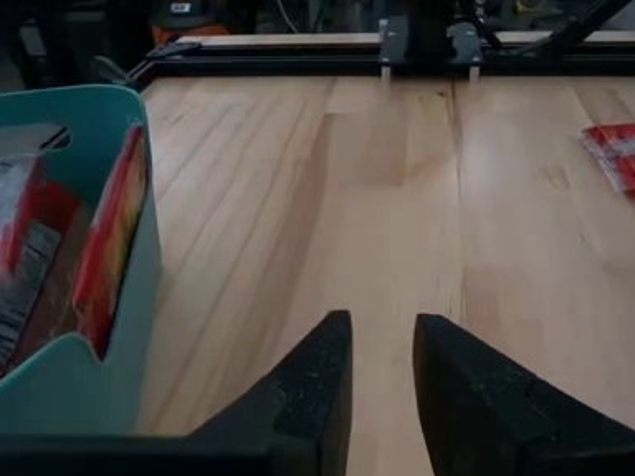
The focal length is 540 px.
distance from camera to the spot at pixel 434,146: 52 centimeters
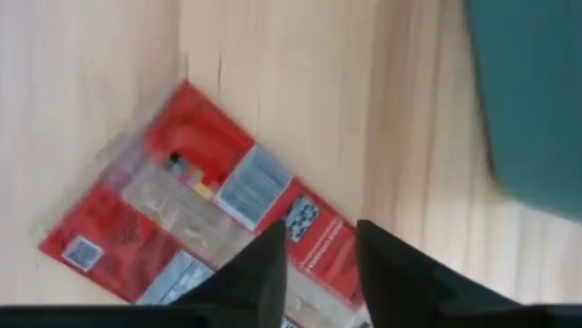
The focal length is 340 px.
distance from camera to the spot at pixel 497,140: 24 centimeters
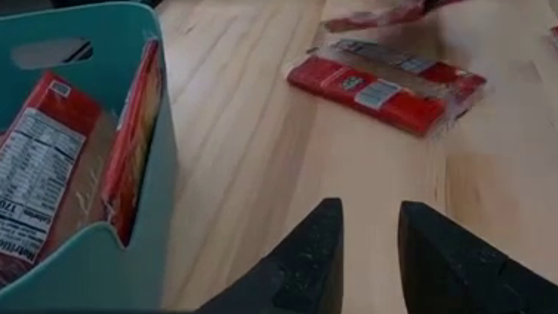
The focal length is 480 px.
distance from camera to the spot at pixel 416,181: 34 centimeters
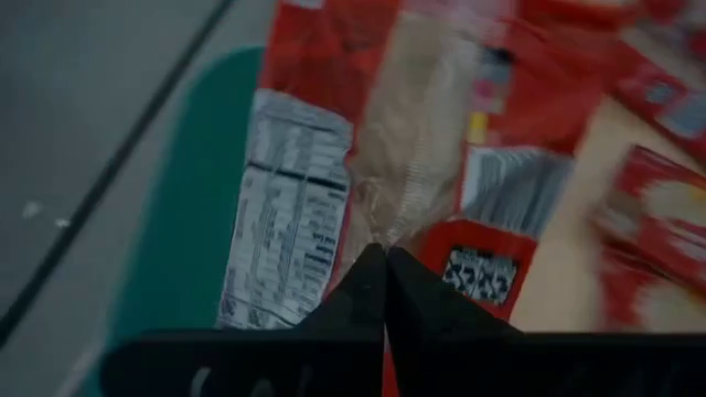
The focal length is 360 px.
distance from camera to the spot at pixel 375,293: 7 centimeters
